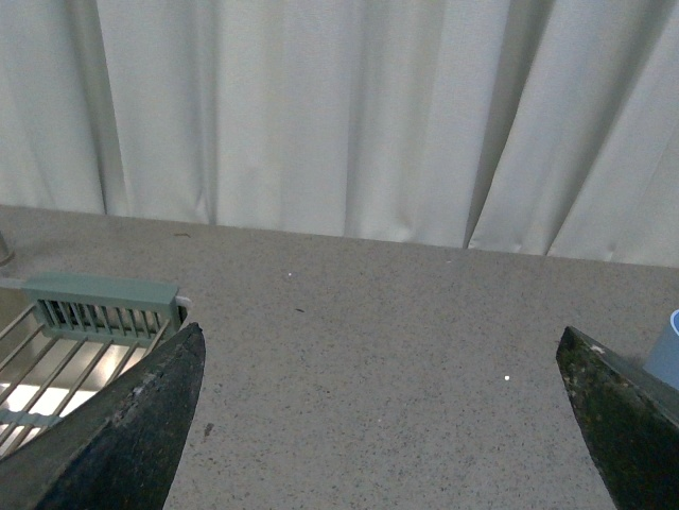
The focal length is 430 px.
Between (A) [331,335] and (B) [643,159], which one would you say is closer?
(A) [331,335]

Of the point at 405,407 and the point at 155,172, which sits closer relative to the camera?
the point at 405,407

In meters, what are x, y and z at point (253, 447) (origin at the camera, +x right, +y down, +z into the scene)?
(-0.073, 0.159, 0.359)

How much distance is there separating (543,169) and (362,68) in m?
0.280

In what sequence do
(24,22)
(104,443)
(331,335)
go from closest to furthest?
(104,443), (331,335), (24,22)

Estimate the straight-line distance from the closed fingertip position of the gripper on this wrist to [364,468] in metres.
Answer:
0.292

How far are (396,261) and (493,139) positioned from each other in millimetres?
213

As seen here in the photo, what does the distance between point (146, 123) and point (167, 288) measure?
25.0 cm

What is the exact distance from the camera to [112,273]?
55.2 centimetres

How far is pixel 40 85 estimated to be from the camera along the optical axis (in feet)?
1.833

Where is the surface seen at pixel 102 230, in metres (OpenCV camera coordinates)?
(-0.356, -0.047, 0.634)

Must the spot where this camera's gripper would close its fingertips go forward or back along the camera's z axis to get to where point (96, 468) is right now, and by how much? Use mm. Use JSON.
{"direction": "back", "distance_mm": 39}

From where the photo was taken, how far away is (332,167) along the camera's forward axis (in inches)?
23.50

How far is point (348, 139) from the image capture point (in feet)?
1.877

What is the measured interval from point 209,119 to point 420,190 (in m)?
0.314

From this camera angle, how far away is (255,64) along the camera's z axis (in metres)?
0.536

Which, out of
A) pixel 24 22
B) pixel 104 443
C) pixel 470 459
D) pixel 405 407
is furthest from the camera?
pixel 24 22

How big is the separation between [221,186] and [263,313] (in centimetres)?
23.4

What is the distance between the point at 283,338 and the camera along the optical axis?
470 millimetres

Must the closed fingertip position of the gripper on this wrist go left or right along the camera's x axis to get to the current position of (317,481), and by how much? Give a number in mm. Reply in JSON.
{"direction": "left", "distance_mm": 27}

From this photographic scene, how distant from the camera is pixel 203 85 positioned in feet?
1.854

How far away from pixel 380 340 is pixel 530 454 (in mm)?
181

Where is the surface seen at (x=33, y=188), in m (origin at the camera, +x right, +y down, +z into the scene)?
(-0.478, -0.113, 0.656)

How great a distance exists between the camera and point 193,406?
3.66 inches

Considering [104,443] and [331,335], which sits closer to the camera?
[104,443]

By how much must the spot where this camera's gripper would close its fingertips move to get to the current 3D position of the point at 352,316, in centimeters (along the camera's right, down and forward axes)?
(0.6, 4.7, 40.6)

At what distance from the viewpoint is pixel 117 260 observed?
574mm
